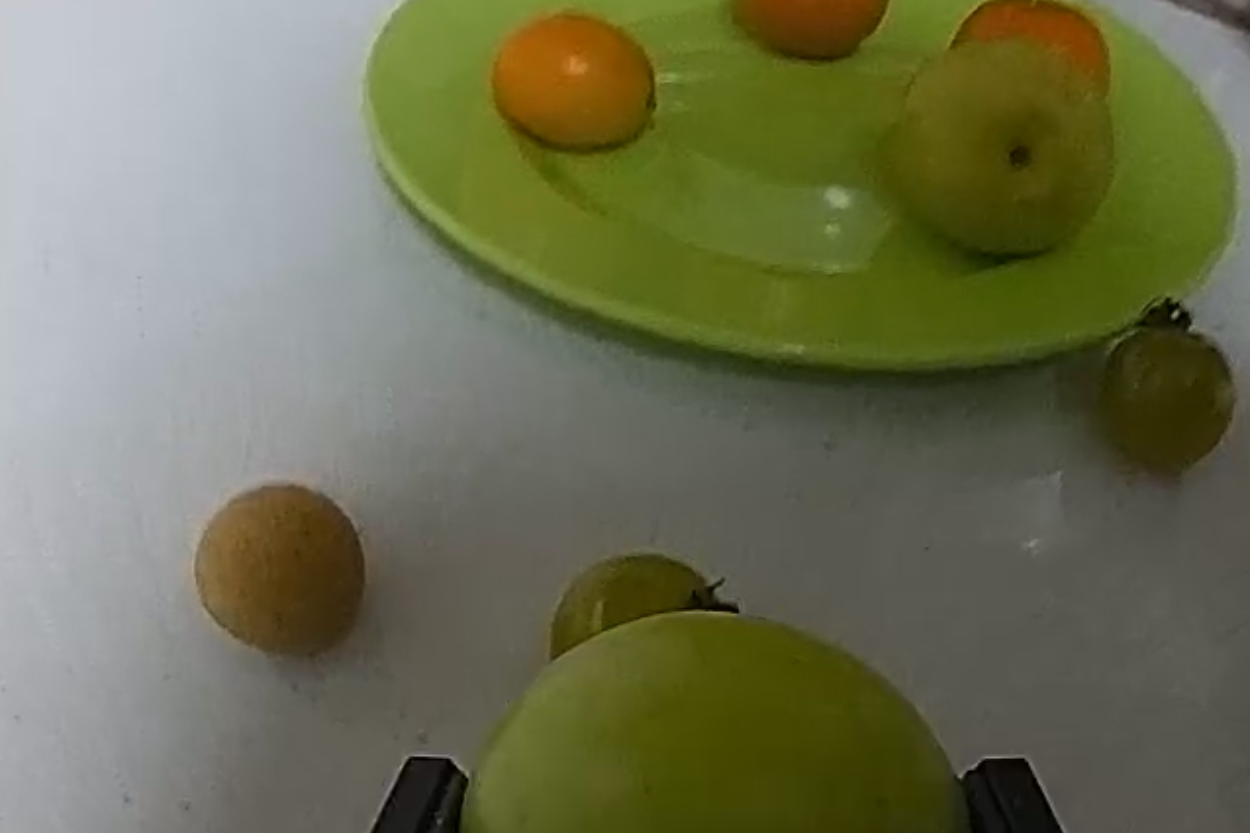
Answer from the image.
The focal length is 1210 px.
1. Someone behind the camera is looking at the green pear at (1004, 151). Which way should they turn their head to see the small tan fruit at (275, 557), right or left? Answer in JSON.
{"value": "left"}
2. If held right in front of the wrist camera, which would block less of the view, the green pear at (1004, 151) or the small tan fruit at (275, 557)? Answer in JSON.
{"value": "the small tan fruit"}
3. Which would take more wrapping paper to cover completely, the small tan fruit at (275, 557) or the green pear at (1004, 151)? Answer in JSON.
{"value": "the green pear"}
4. If the photo were rotated 180 degrees, would the small tan fruit at (275, 557) be to the left or right of the green pear at (1004, 151)? Answer in JSON.
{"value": "right"}
